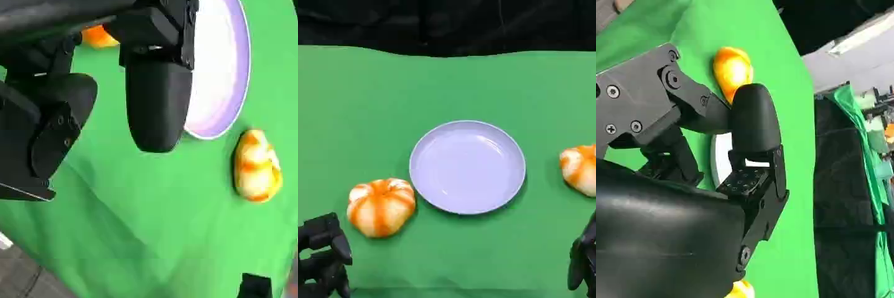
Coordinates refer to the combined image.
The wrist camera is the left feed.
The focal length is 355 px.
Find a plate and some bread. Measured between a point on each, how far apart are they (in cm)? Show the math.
Plate: at (221, 56), depth ≈ 45.5 cm
Bread: at (257, 166), depth ≈ 47.4 cm
Offset in the image plane ≈ 15.5 cm
Depth offset = 47.4 - 45.5 = 1.9 cm
Distance = √(offset in the image plane² + depth offset²) = √(15.5² + 1.9²) = 15.6 cm
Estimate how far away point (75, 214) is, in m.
0.29
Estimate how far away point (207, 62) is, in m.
0.43
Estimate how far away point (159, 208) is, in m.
0.37
